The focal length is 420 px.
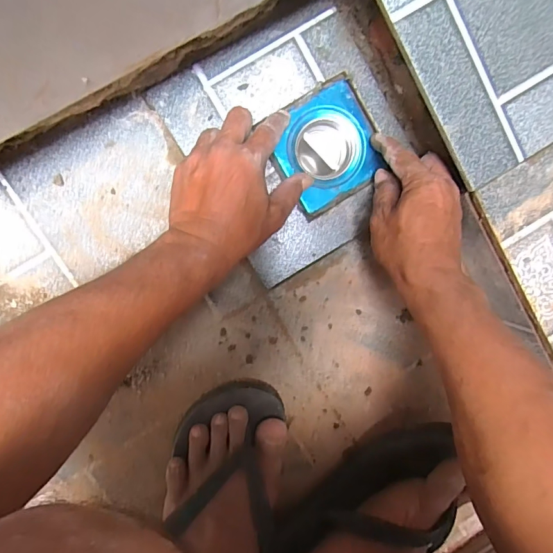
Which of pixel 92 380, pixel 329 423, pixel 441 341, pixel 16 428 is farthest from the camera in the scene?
pixel 329 423

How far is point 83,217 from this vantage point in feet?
1.352

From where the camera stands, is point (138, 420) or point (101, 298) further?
point (138, 420)

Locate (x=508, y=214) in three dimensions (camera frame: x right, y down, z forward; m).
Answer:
(0.205, -0.055, 0.374)

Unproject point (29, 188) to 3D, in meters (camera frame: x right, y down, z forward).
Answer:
(-0.235, -0.084, 0.402)

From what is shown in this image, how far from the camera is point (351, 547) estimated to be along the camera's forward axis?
403 mm

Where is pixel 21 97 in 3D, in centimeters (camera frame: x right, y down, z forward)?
(-15.8, -11.0, 26.1)

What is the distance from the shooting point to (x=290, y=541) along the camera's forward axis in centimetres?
44.0

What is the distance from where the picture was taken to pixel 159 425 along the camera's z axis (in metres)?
0.441

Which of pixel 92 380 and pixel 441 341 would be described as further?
pixel 441 341

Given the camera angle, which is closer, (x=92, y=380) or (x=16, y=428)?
(x=16, y=428)

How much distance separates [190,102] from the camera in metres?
0.413

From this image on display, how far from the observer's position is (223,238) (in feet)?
1.141

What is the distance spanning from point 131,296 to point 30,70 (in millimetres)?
146

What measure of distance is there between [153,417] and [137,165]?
0.257 metres

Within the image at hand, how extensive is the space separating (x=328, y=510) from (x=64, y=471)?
27.7 centimetres

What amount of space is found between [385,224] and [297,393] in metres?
0.203

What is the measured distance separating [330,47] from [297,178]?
13.6 centimetres

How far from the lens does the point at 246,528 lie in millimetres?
401

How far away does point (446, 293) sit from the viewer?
323 millimetres

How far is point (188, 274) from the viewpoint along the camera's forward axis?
1.055 ft

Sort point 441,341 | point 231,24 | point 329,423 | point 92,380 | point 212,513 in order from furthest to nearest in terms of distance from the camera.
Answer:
point 329,423, point 212,513, point 231,24, point 441,341, point 92,380

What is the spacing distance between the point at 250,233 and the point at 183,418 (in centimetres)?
21.2
